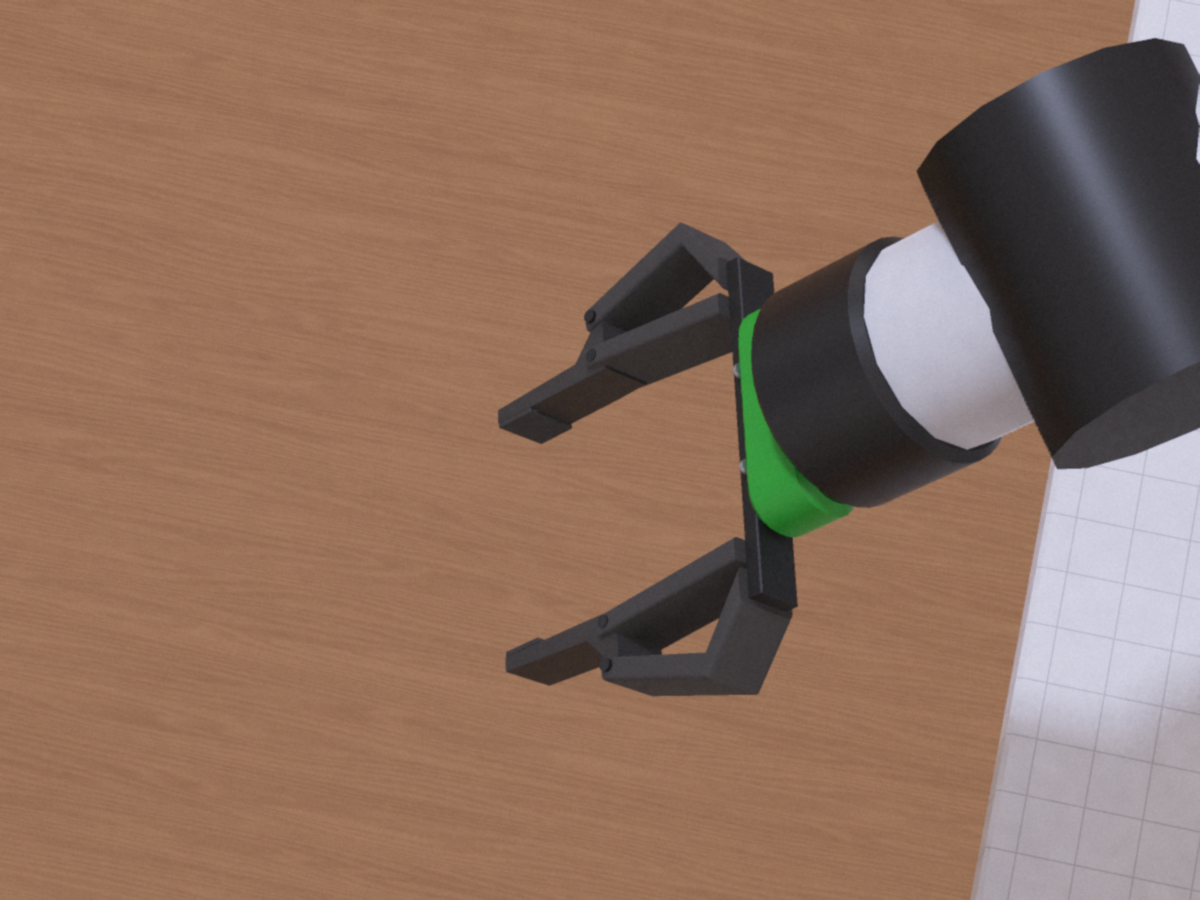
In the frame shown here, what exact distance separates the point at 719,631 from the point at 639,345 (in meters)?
0.12

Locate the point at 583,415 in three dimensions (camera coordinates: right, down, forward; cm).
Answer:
(-0.6, -1.2, 111.8)

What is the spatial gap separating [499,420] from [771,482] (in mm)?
146

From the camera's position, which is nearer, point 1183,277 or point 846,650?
point 1183,277

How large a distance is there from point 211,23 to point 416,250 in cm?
20.7

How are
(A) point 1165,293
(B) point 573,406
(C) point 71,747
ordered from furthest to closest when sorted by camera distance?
(C) point 71,747 > (B) point 573,406 > (A) point 1165,293

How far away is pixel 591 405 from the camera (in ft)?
3.65

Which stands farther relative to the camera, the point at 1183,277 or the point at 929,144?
the point at 929,144

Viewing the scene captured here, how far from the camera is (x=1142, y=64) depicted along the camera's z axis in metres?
0.92

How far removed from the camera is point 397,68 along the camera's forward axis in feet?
6.92

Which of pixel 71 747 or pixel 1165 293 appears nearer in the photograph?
pixel 1165 293

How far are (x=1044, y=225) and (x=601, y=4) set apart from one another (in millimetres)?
1238

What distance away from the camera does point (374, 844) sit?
6.464 feet

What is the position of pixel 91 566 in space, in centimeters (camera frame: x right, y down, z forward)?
(-31.5, 7.2, 201.9)

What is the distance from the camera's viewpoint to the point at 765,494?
1007 millimetres

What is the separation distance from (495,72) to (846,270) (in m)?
1.15

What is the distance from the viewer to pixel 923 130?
6.878 ft

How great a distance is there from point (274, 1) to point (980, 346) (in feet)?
4.11

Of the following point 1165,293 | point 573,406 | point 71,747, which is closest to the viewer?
point 1165,293

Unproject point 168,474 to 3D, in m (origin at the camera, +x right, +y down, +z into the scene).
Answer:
(-0.269, 0.015, 2.036)

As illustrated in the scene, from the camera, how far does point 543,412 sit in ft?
3.66

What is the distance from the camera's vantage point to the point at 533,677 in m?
1.08

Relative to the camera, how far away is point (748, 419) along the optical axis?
1.02 m
